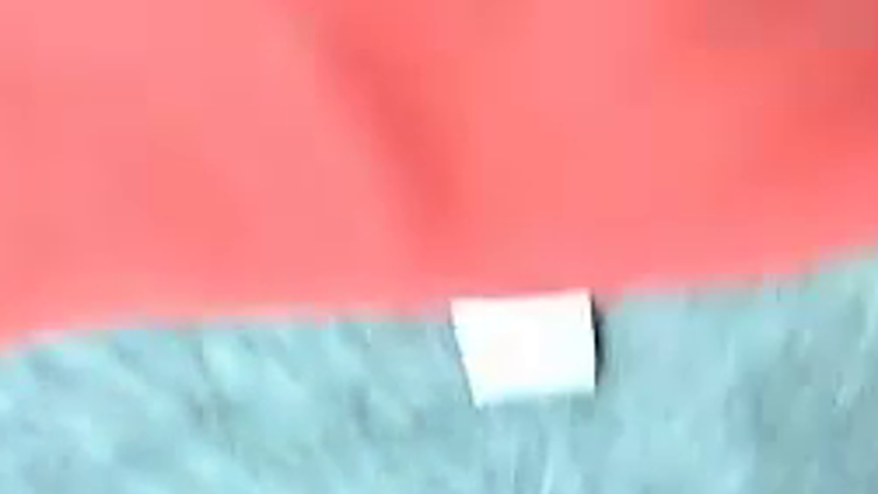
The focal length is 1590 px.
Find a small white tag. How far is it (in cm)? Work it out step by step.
Position in the image: (529, 345)
Edge pixels: (461, 353), (601, 344)
Apparent span = √((601 - 461)² + (353 - 344)²) = 140 px
True span ≈ 1.6 cm
Depth = focal length × true span / apparent span = 1590 × 1.6 / 140 = 18.2 cm
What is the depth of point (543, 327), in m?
0.17
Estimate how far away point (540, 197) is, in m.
0.17
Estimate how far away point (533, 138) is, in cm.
16.2
